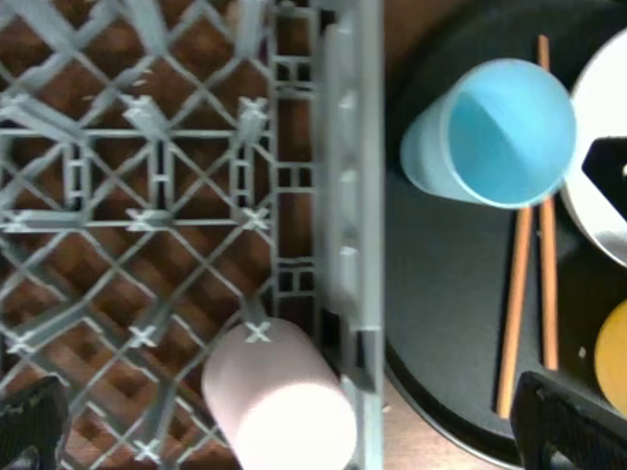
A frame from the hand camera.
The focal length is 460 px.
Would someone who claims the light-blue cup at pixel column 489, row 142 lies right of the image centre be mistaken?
No
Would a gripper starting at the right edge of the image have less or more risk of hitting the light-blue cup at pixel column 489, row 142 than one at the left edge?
More
